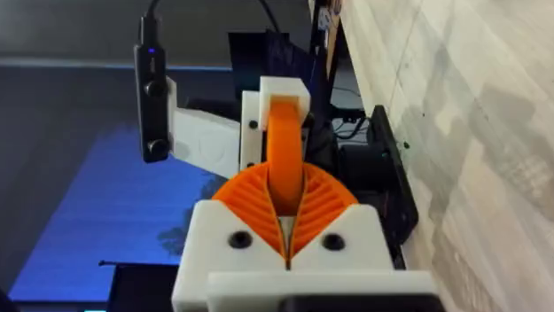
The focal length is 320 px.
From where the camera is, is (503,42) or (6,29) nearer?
(503,42)

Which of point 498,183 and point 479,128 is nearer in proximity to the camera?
point 498,183

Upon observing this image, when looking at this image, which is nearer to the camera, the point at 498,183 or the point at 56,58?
the point at 498,183

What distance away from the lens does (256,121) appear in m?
0.276

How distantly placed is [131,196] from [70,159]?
2.175 ft

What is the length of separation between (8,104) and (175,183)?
182.2cm

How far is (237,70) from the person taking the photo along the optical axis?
1.823 metres

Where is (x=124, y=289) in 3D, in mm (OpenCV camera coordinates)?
(-744, 652, 1596)

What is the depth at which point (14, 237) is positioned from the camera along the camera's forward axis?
97.34 inches

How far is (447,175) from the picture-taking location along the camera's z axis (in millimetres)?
310

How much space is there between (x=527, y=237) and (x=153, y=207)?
8.971ft

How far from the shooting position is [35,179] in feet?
8.857

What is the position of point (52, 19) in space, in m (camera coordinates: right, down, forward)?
(-2.114, -1.286, 3.057)

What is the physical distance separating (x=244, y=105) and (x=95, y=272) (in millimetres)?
2643

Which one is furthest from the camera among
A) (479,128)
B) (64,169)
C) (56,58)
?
(56,58)

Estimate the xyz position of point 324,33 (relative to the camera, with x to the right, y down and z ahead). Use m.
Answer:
(0.236, -0.607, 1.592)

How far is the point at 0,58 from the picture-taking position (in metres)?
3.278

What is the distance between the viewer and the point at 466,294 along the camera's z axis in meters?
0.273

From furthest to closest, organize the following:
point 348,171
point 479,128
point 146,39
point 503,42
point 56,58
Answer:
point 56,58 > point 348,171 > point 146,39 > point 479,128 > point 503,42

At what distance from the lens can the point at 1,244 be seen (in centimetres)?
244.9

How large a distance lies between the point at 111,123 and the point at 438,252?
320.2cm

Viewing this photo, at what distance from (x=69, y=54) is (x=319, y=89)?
10.350ft

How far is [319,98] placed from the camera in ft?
3.669
